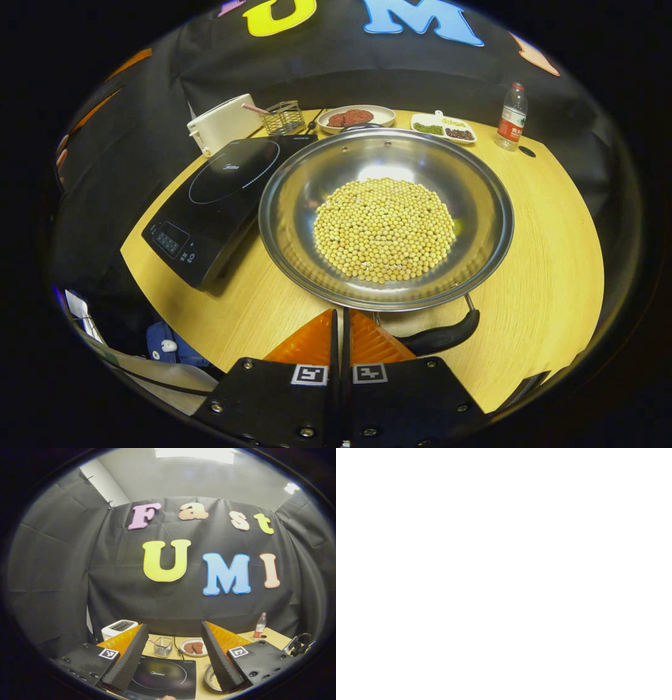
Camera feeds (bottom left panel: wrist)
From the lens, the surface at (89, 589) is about 81.0 cm away.
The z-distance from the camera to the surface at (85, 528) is 75.9 cm.
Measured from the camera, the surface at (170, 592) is 75.3 cm away.
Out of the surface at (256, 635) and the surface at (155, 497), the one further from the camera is the surface at (155, 497).
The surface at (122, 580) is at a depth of 80.8 cm.
